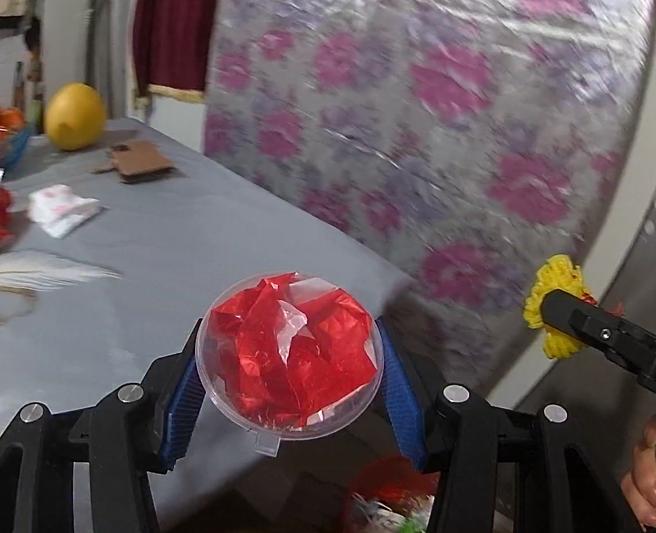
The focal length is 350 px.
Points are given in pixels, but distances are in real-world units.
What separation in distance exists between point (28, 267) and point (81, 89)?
1.380ft

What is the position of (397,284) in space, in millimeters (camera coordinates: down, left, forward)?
(19, -74, 368)

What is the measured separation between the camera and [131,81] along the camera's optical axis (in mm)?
993

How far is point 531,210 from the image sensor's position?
0.392 m

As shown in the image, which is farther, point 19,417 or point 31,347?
point 31,347

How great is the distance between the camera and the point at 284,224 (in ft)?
1.395

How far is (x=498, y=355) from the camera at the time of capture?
48.1 cm

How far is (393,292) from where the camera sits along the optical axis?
0.349m

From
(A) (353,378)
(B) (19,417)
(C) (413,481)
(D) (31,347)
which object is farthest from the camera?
(C) (413,481)

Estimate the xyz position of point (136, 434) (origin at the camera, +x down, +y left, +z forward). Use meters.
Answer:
(0.040, 0.043, 0.065)

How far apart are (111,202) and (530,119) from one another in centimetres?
55.1

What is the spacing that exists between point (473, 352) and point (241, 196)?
417 millimetres

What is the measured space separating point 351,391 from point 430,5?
50.0 cm

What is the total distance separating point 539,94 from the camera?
1.085 ft

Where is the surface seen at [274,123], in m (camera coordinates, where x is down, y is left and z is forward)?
(-0.281, 0.104, 0.646)

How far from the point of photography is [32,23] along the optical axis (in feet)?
3.859

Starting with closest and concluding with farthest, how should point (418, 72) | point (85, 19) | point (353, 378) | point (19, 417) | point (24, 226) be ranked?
1. point (19, 417)
2. point (353, 378)
3. point (24, 226)
4. point (418, 72)
5. point (85, 19)

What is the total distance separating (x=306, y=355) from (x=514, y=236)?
412 millimetres

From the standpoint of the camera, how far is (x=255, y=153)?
706 mm

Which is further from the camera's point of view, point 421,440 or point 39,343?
point 39,343

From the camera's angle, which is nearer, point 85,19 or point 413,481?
point 413,481

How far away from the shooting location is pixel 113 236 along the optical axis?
0.343m

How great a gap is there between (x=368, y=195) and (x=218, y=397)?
0.514 meters
